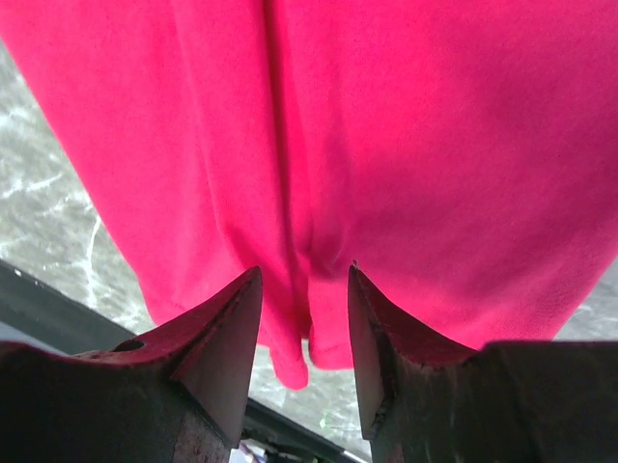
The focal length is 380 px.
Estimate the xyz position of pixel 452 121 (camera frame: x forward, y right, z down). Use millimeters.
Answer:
(109, 39, -31)

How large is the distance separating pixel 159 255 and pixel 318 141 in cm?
10.9

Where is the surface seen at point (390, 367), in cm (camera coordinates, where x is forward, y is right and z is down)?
(6.5, 1.3, 2.4)

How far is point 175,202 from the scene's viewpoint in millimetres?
160

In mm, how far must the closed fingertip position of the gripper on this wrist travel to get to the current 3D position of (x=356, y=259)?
23

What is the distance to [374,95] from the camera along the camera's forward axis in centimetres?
10.9

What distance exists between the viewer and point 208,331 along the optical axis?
3.37 inches

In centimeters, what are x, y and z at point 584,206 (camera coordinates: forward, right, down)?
(11.5, 8.2, -0.7)

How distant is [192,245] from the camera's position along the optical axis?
17.4cm

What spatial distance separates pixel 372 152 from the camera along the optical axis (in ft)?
0.401

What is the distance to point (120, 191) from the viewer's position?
0.163m

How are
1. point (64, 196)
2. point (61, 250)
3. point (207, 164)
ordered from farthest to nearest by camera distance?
point (61, 250)
point (64, 196)
point (207, 164)

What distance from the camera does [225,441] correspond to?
0.094 m

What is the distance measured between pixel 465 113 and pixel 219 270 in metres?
0.127

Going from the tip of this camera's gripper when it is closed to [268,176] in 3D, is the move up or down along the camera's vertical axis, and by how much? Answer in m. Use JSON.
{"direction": "up", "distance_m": 0.037}

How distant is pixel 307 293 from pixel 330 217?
0.158 feet

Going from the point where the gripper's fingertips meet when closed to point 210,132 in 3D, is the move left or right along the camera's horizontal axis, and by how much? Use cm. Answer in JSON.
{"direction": "left", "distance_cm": 2.9}

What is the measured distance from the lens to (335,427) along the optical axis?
32.5 cm

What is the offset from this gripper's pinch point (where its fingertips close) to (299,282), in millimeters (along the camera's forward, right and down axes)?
(20, -2, 5)

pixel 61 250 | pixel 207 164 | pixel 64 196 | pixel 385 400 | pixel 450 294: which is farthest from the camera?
pixel 61 250

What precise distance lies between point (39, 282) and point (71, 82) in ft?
0.652

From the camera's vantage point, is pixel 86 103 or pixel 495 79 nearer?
pixel 495 79

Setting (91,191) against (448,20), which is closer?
(448,20)

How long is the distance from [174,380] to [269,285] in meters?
0.107

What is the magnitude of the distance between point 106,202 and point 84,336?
20.4 centimetres

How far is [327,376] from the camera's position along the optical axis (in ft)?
0.839

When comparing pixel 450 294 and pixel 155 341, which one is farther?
pixel 450 294
